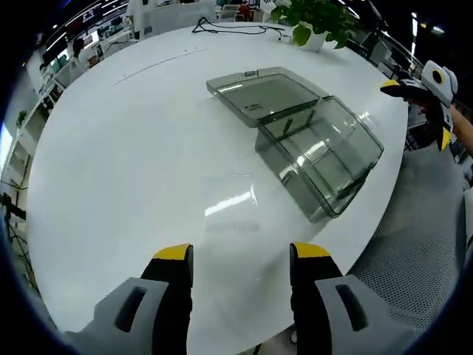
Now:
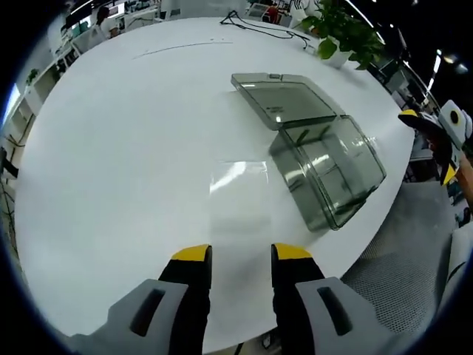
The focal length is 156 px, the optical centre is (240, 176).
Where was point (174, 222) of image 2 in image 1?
[173, 235]
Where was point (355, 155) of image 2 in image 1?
[348, 135]
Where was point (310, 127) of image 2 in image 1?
[293, 116]
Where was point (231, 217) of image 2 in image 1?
[226, 222]
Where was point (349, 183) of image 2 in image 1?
[346, 165]
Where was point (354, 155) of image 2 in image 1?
[347, 135]
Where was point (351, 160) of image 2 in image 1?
[345, 140]
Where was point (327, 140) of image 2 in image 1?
[315, 126]
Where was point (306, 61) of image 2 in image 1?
[283, 51]
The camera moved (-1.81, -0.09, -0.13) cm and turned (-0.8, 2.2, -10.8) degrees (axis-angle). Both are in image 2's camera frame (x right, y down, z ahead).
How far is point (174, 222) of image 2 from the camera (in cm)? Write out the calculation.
In image 1: (173, 235)
Lens distortion: too large to triangulate
Depth by eye ~ 13.6 cm
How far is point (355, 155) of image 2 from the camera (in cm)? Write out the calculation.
In image 1: (348, 135)
Lens distortion: too large to triangulate
Depth by eye ~ 20.8 cm
